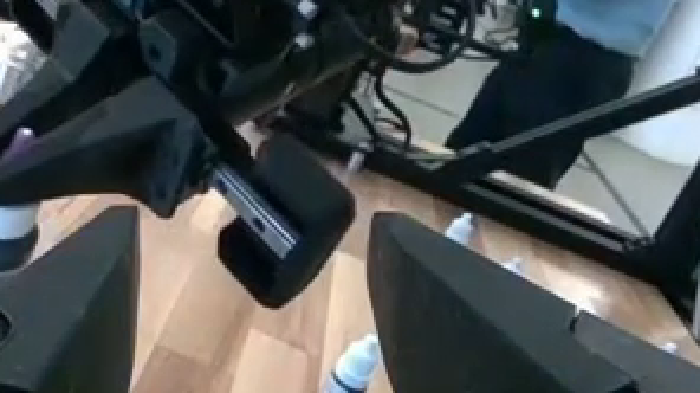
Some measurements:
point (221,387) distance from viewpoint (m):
0.392
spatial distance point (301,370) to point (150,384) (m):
0.097
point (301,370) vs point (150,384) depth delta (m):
0.069
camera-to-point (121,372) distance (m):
0.088
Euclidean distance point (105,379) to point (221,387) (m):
0.326
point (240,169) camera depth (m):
0.277
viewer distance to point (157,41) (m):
0.291
